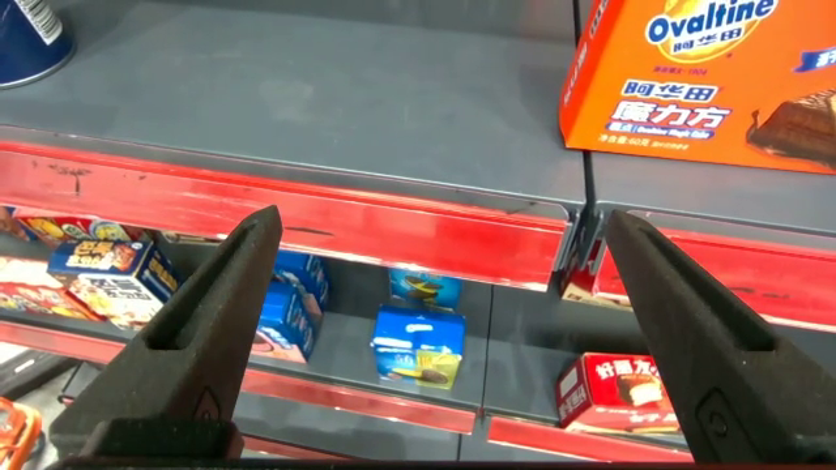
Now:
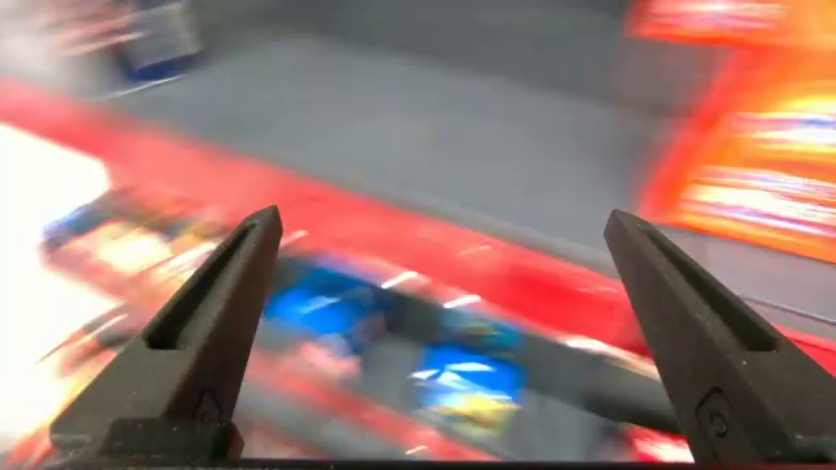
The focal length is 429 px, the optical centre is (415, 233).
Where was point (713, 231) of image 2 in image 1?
[613, 151]
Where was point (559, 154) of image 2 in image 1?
[456, 96]
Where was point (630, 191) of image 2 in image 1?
[530, 123]
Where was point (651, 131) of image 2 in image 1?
[544, 60]
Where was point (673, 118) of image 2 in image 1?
[564, 44]
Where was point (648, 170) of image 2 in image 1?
[546, 100]
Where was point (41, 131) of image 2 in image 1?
out of view
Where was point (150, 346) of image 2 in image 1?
on the gripper
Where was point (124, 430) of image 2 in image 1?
on the gripper
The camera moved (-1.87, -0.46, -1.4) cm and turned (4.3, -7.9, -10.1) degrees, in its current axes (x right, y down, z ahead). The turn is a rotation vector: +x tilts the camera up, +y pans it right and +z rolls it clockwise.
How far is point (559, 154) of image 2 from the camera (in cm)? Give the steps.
In image 1: (456, 96)
Lens distortion: small
Without the rotation = (456, 96) rotated by (-4.3, 7.9, 10.1) degrees = (536, 142)
Disparity in x = 536 - 559 = -23 px
Pixels from centre = 536 - 415 = 121 px
Depth = (focal length * move right - pixels from centre * move ahead) / disparity = (429 * (-1.87) - 121 * (-1.4)) / (-23) = (-802.23 - (-169.4)) / (-23) = -632.83 / (-23) = 27.5 cm
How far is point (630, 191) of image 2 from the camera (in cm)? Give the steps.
In image 1: (530, 123)
Lens distortion: small
Without the rotation = (530, 123) rotated by (-4.3, 7.9, 10.1) degrees = (609, 180)
Disparity in x = 609 - 630 = -21 px
Pixels from centre = 609 - 415 = 194 px
Depth = (focal length * move right - pixels from centre * move ahead) / disparity = (429 * (-1.87) - 194 * (-1.4)) / (-21) = (-802.23 - (-271.6)) / (-21) = -530.63 / (-21) = 25.3 cm
